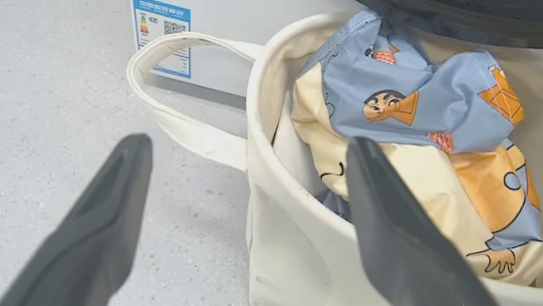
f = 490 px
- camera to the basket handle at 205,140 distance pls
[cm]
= 37
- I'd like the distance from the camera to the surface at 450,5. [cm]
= 40
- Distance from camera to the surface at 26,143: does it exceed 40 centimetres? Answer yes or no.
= Yes
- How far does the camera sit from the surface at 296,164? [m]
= 0.44
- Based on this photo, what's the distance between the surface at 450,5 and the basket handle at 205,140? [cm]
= 23
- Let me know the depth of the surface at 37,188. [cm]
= 55
